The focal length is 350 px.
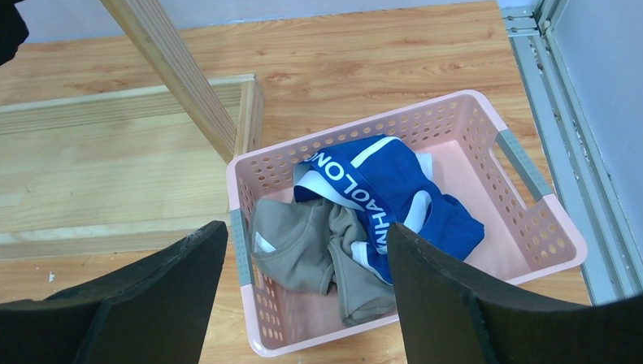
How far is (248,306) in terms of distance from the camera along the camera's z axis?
0.998 feet

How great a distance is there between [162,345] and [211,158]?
1.398 ft

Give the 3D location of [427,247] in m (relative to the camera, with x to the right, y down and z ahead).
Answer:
(0.034, 0.021, 0.111)

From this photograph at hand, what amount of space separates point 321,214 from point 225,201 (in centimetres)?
14.8

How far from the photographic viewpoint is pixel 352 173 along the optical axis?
1.148ft

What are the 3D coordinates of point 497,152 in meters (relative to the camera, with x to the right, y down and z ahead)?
(0.202, -0.034, 0.399)

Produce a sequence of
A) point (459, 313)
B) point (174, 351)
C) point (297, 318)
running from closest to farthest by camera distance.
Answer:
point (459, 313)
point (174, 351)
point (297, 318)

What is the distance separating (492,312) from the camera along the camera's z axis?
60 millimetres

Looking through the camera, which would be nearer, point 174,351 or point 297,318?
point 174,351

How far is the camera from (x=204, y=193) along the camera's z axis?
464 mm

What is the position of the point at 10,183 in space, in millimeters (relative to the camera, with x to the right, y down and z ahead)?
(-470, 2, 521)

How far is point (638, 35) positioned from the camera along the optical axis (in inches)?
15.91

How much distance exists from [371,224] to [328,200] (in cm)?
5.3

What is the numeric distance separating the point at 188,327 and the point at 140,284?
3.3 centimetres

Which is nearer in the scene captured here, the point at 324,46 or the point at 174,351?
the point at 174,351

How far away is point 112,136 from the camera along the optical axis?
0.54 m

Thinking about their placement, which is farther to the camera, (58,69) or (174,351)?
(58,69)

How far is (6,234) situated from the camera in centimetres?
41.5

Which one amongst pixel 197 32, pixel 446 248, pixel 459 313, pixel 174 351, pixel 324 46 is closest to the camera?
pixel 459 313

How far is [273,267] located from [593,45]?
0.53 meters

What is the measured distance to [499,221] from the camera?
0.39m

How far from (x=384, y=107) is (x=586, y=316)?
481 mm

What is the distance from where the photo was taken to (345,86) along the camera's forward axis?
1.751 feet
